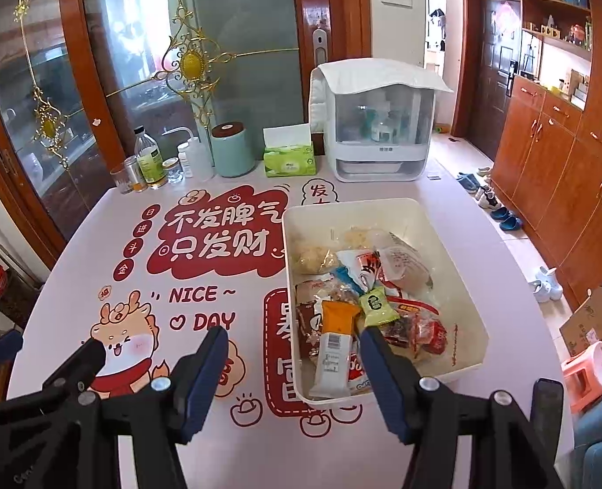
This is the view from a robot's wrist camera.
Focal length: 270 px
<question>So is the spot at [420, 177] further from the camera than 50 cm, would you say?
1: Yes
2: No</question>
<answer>1: Yes</answer>
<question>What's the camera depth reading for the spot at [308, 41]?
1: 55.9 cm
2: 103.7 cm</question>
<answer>1: 55.9 cm</answer>
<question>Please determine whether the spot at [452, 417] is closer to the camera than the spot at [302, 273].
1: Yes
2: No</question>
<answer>1: Yes</answer>
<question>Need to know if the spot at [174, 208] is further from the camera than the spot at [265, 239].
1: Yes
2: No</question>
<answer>1: Yes</answer>
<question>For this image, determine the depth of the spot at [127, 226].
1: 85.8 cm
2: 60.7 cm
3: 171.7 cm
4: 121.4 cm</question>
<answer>2: 60.7 cm</answer>
